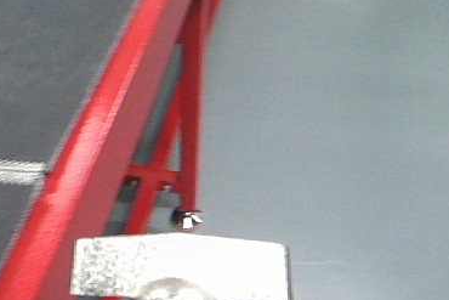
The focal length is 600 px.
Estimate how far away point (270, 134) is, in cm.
165.9
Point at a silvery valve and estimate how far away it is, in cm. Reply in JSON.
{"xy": [176, 277], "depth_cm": 15.5}
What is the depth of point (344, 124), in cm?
167.4
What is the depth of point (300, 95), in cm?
176.2
